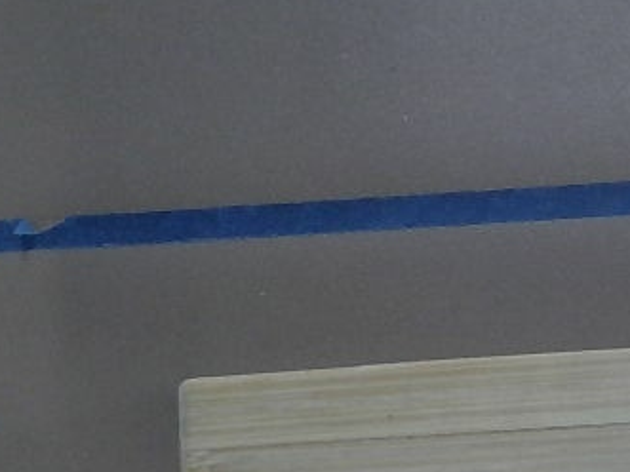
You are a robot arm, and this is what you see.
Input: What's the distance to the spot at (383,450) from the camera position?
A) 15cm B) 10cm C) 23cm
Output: C
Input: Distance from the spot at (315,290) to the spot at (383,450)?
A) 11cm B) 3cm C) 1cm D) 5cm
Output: D
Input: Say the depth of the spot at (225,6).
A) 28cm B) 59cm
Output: A
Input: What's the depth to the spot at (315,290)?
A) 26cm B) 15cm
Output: A
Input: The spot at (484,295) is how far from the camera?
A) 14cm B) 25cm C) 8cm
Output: B
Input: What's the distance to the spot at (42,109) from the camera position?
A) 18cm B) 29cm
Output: B
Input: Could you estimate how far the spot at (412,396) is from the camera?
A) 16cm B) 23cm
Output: B
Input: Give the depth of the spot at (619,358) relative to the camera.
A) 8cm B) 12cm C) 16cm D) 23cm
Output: D
